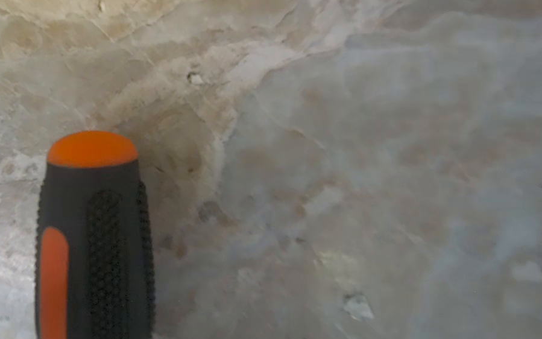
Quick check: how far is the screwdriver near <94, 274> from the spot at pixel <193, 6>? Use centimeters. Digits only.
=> 7.1
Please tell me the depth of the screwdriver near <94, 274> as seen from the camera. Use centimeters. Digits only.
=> 8.8
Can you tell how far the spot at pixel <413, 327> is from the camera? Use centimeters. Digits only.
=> 13.4
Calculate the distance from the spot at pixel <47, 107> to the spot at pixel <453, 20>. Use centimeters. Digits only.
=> 11.2
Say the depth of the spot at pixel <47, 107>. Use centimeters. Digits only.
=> 10.7
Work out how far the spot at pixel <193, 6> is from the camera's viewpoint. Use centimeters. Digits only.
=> 10.9
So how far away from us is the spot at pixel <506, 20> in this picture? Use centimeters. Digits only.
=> 12.3
